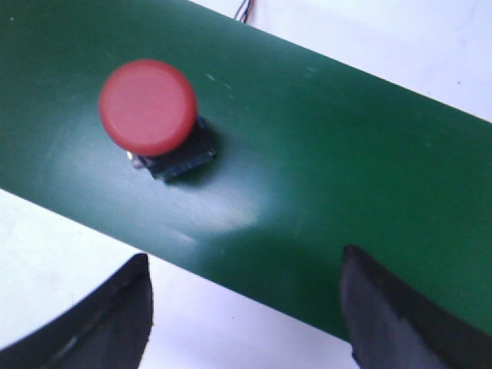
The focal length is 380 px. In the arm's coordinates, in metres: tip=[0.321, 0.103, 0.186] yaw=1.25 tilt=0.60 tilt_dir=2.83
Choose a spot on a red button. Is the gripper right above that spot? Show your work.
Red button: pixel (147, 100)
Spot straight below the gripper: (251, 273)
Error right in the image ≈ -0.038 m
Error up in the image ≈ 0.067 m
Image right, in the arm's axes = (cos(yaw), sin(yaw)) = (cos(1.25), sin(1.25)) = (0.315, 0.949)
Image up, in the arm's axes = (-sin(yaw), cos(yaw)) = (-0.949, 0.315)
Move = error right · image right + error up · image up = -0.038 · (0.315, 0.949) + 0.067 · (-0.949, 0.315) = (-0.076, -0.015) m
Goal = tip + move = (0.321, 0.103) + (-0.076, -0.015) = (0.245, 0.088) m
Distance to move = √((-0.076)² + (-0.015)²) = 0.077 m
Lined up (within 0.02 m)? 0.077 ≥ 0.02, so no
